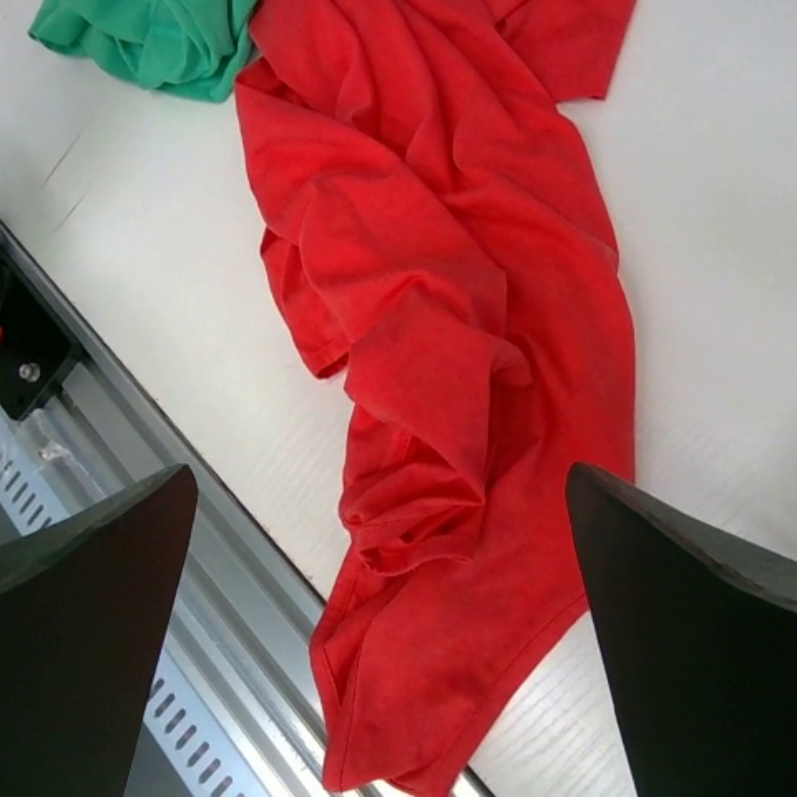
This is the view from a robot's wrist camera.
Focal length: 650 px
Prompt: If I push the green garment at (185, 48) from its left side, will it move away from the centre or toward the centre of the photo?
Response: toward the centre

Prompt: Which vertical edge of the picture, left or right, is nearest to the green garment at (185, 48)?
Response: left

